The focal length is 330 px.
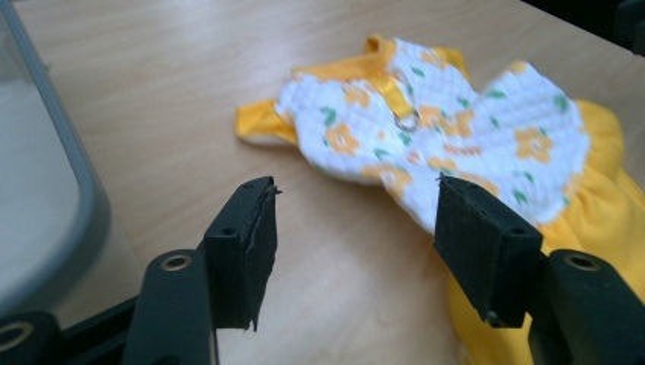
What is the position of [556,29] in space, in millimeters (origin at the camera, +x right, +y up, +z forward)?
(307, 201, 430)

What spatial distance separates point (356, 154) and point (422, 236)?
71mm

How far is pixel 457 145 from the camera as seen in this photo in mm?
243

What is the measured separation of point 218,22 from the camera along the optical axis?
0.36 meters

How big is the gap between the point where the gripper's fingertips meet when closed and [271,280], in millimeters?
102

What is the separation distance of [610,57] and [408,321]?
1.425 feet

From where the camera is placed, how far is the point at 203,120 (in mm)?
266

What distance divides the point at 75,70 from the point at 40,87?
0.17 metres

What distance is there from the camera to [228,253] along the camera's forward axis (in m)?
0.07

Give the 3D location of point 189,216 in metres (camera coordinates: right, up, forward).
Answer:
(-0.086, -0.022, 0.213)

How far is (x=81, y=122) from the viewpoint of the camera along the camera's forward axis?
25.2 cm

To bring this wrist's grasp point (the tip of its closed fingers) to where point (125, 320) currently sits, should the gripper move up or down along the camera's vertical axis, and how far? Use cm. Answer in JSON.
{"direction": "down", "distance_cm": 1.9}

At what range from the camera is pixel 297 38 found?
35.4 cm

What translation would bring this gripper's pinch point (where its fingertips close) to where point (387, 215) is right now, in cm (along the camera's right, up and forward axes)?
(3.5, -1.5, 11.6)

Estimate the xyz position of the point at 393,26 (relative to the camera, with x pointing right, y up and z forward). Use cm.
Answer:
(8.4, 18.7, 39.3)

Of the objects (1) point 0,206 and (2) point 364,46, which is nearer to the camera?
(1) point 0,206

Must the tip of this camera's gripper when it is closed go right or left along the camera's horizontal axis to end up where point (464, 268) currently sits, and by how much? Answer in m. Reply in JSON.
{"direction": "right", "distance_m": 0.027}

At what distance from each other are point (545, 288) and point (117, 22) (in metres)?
0.42

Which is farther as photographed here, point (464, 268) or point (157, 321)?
point (464, 268)

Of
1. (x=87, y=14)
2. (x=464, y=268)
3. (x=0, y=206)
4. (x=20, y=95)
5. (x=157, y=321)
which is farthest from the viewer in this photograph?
(x=87, y=14)

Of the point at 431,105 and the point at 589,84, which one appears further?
the point at 589,84

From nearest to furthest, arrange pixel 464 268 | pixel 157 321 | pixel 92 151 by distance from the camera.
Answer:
pixel 157 321
pixel 464 268
pixel 92 151

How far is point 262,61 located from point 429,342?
0.28 meters

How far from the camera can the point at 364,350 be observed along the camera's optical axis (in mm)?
175

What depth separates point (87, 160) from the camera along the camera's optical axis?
12.7 centimetres

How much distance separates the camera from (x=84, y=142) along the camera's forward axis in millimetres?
241

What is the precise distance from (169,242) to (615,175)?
12.00 inches
